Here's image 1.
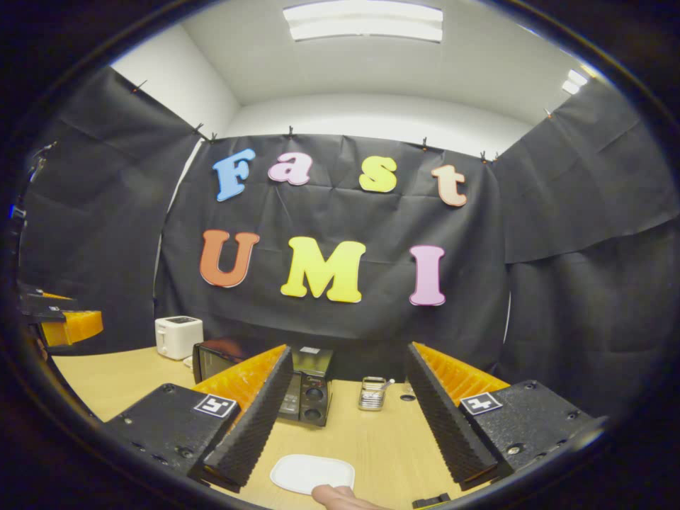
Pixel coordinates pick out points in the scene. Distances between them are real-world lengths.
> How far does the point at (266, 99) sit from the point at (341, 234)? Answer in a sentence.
It comes to 79.4 in.
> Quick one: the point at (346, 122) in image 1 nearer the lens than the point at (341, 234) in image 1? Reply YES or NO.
NO
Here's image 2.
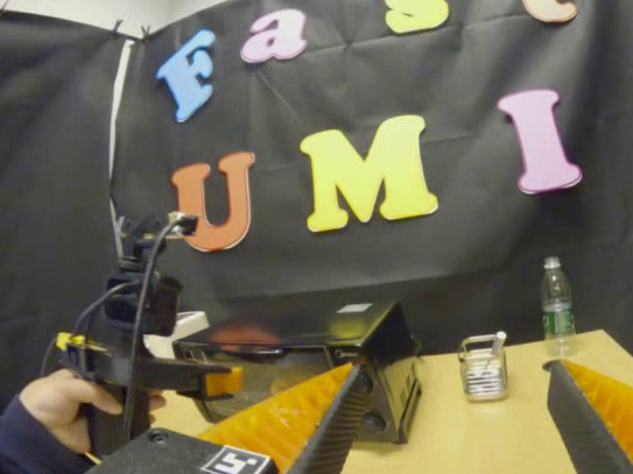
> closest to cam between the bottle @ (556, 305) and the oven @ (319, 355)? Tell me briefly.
The oven, by the look of it.
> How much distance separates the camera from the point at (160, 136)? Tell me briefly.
Maybe 49.0 in.
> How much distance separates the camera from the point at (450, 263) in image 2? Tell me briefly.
Close to 34.0 in.
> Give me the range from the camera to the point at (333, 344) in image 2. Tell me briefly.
17.2 in, roughly.
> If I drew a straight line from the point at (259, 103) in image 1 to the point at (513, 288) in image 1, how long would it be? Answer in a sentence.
I get 103.8 in.
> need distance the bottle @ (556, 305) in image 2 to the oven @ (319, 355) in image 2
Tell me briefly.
Close to 17.0 in.
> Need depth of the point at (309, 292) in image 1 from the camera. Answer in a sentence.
It's about 37.9 in away.
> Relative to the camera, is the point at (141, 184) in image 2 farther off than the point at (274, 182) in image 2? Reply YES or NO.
YES
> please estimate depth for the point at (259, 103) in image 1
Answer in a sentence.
I'd say 66.5 in.
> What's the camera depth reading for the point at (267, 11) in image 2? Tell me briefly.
44.4 in, roughly.
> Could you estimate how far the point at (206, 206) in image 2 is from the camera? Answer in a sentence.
Its depth is about 45.1 in.
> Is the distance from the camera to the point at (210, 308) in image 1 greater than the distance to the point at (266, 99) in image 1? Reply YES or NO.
NO
